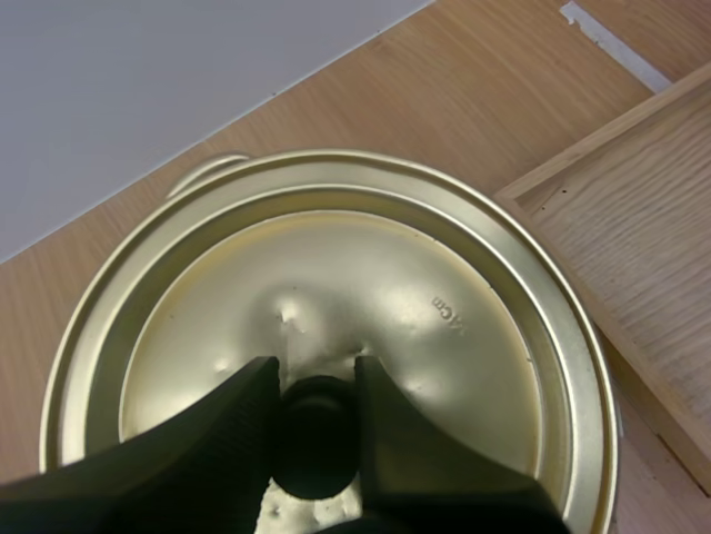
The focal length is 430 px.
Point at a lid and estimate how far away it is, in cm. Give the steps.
Pixel: (314, 258)
Opposite edges: (83, 296), (601, 357)
Apparent size = sqrt((601 - 83)^2 + (357 - 296)^2) = 522 px
Real size ≈ 16.0 cm
Distance from the camera = focal length * real size / apparent size = 430 * 16.0 / 522 = 13.2 cm
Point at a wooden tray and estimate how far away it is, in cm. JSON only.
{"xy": [618, 206], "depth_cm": 22.1}
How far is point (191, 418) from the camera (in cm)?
8.4
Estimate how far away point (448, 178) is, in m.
0.14
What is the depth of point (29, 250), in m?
0.28
